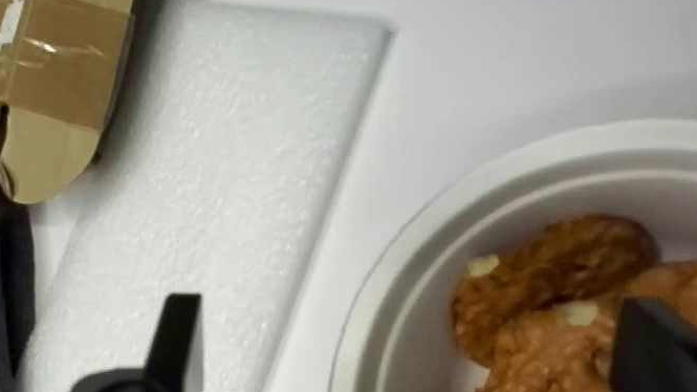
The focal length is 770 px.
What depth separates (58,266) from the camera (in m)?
0.348

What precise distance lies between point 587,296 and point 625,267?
0.013 metres

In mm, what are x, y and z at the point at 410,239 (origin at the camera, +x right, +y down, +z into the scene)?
(17, 13, 221)

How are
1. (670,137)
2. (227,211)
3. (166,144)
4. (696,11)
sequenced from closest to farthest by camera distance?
(670,137)
(696,11)
(227,211)
(166,144)

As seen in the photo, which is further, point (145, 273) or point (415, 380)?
point (145, 273)

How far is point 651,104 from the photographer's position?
0.268 meters

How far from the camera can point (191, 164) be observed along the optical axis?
322 millimetres

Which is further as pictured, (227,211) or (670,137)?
(227,211)

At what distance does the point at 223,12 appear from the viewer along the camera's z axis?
1.117 feet

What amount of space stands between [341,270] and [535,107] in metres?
0.091

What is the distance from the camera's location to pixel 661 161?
20.7cm

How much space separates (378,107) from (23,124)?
0.473 ft

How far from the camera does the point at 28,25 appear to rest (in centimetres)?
31.0

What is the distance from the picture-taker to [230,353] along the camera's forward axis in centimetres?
28.7

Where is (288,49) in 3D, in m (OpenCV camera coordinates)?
(-0.025, -0.061, 0.322)

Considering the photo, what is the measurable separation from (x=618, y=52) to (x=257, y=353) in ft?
0.543

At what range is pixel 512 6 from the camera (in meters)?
0.298
